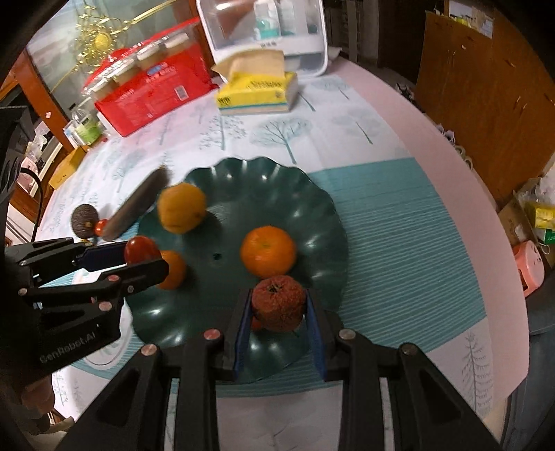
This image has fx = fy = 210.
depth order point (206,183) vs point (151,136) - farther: point (151,136)
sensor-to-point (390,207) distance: 21 centimetres
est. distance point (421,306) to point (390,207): 11 centimetres
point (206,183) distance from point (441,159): 34 centimetres
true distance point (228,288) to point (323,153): 20 centimetres
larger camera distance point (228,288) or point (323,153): point (323,153)
